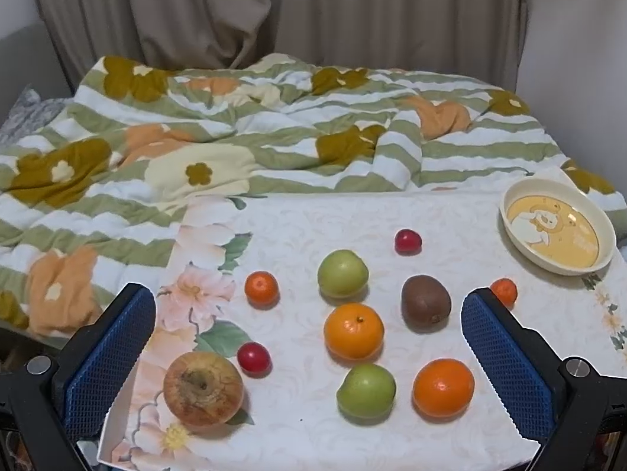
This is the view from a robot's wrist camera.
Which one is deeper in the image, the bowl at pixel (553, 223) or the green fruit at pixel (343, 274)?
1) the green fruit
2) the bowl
2

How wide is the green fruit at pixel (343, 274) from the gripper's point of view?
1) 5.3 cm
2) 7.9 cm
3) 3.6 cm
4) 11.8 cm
1

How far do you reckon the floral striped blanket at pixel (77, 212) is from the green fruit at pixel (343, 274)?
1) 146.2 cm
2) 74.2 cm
2

